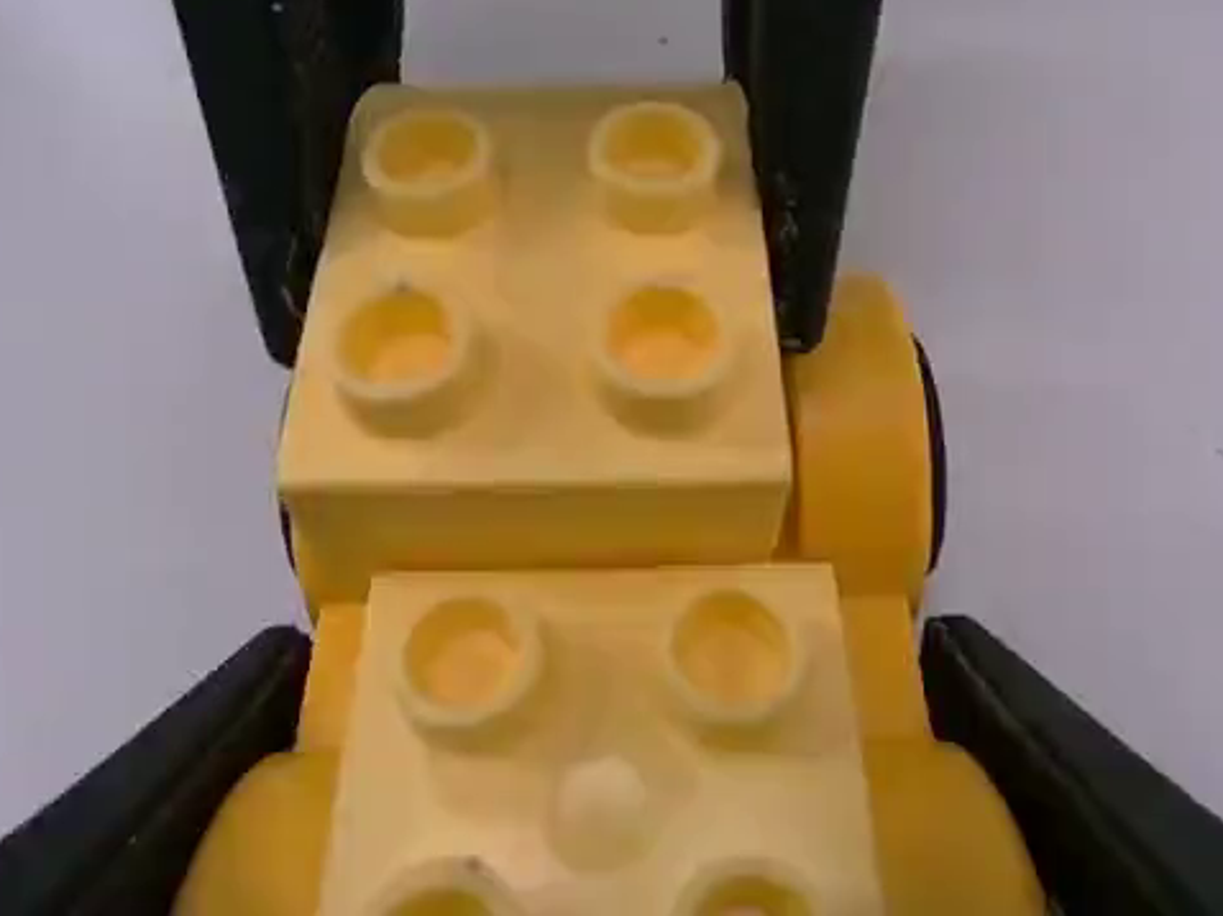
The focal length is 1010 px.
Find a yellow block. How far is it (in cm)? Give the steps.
Pixel: (602, 743)
Opposite edges: (346, 740), (858, 740)
Span in pixels = 858 - 346 = 512 px
Actual span: about 3.1 cm
Depth = focal length * actual span / span in pixels = 1010 * 3.1 / 512 = 6.1 cm
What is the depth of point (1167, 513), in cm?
10.8
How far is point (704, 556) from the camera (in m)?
0.069
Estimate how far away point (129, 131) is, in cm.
15.5
